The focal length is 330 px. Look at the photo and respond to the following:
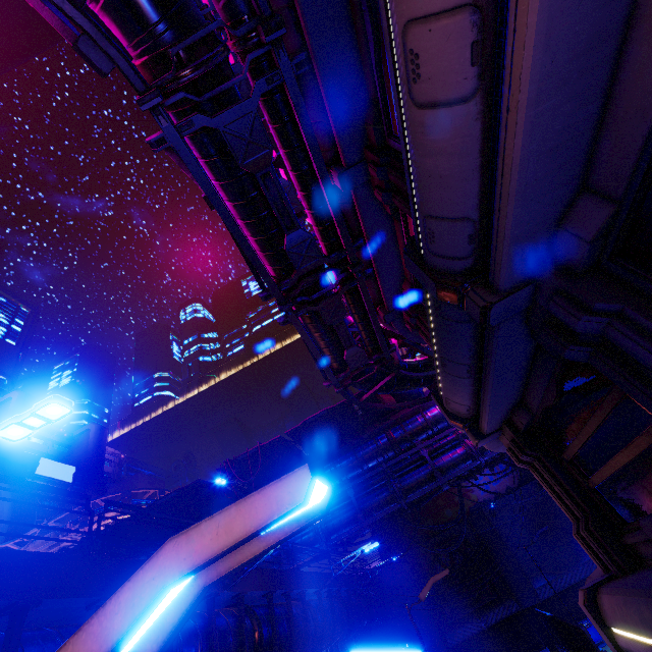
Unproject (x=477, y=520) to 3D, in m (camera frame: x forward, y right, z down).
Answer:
(26.48, 12.29, 15.77)

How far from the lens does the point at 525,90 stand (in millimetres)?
2336

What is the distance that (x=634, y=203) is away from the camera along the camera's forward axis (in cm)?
288

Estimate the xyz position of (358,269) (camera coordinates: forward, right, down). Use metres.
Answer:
(8.67, 0.85, -1.50)

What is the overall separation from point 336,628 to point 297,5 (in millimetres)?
21640

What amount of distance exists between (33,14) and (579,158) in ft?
192

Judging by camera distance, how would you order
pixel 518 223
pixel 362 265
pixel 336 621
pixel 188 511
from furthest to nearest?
pixel 188 511 > pixel 336 621 > pixel 362 265 > pixel 518 223

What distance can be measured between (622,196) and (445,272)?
1906 millimetres

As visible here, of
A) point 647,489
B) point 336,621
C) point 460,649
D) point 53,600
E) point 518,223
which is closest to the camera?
point 518,223

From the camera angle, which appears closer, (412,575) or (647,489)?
(647,489)

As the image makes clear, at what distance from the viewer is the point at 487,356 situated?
5.20m

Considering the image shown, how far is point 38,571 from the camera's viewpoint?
532 cm

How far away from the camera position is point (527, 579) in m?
23.0

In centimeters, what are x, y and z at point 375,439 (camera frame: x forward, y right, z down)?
(2086, 316, 727)

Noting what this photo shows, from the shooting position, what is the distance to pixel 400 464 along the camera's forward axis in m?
20.5

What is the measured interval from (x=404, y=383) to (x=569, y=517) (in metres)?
8.72

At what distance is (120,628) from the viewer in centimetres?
123

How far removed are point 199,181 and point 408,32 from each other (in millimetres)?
4527

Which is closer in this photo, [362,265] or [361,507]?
[362,265]

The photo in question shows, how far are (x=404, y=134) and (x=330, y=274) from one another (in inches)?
568

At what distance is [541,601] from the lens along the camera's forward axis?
22578mm

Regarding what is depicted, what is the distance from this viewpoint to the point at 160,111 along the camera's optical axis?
514cm

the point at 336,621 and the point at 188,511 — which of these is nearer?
the point at 336,621
